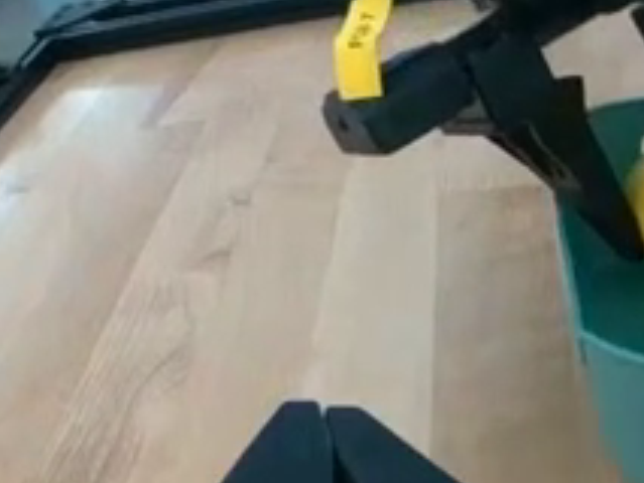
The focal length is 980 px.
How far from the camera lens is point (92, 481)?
331mm

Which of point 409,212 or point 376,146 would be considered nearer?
point 376,146

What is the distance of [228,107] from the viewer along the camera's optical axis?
60.0cm

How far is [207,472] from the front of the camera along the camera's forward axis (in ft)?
1.069

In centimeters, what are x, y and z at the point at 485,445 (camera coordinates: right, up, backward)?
(5.1, -6.5, -31.3)

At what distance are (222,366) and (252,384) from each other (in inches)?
0.74

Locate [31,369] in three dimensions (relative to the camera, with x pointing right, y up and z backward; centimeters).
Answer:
(-12.1, -5.3, -39.7)

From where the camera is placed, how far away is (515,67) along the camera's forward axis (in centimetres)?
29.9

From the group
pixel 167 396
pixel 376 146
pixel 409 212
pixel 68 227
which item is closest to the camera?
pixel 376 146

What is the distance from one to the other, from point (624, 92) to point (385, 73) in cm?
25.6

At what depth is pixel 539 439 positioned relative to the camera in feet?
1.022

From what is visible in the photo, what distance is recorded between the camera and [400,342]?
36.8 centimetres

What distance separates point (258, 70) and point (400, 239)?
24.8 centimetres

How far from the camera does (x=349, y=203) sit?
18.34 inches

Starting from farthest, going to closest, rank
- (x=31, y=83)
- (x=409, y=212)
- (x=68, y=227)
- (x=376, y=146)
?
(x=31, y=83), (x=68, y=227), (x=409, y=212), (x=376, y=146)

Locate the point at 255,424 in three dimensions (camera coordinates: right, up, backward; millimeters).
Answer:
(-24, -65, -343)

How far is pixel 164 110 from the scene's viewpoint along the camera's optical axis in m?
0.616

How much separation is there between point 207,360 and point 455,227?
0.124m

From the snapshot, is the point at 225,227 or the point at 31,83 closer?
the point at 225,227

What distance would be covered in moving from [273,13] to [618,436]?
502 millimetres

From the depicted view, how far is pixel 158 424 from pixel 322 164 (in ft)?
0.639

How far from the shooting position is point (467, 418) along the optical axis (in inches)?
12.83
